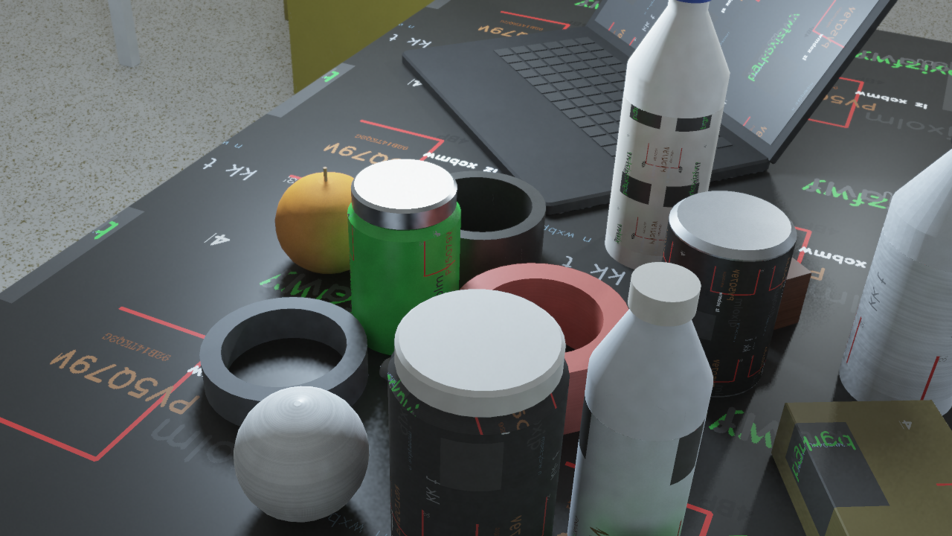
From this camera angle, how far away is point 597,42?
1066 mm

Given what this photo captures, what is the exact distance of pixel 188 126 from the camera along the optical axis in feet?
8.055

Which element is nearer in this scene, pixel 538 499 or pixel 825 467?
pixel 538 499

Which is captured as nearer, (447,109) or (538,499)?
(538,499)

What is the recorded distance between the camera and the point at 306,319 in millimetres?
649

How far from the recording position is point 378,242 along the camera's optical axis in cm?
59.2

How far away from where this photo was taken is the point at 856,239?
0.782 metres

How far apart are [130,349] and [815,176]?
0.574 metres

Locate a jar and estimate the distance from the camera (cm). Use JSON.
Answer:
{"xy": [476, 417], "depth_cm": 42.9}

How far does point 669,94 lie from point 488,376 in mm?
303

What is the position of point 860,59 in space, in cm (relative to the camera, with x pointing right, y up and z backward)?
(41.6, 22.5, -108.4)

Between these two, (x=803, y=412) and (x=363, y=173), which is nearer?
(x=803, y=412)

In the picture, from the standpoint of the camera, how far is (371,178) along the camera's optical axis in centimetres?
61.0

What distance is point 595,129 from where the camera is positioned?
0.895 metres

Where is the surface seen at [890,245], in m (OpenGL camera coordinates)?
(0.237, 0.013, -0.574)

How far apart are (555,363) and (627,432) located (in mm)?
47

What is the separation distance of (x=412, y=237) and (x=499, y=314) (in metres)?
0.139

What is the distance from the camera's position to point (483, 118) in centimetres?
90.7

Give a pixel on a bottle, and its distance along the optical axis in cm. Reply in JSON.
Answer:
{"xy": [642, 412], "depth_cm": 44.1}
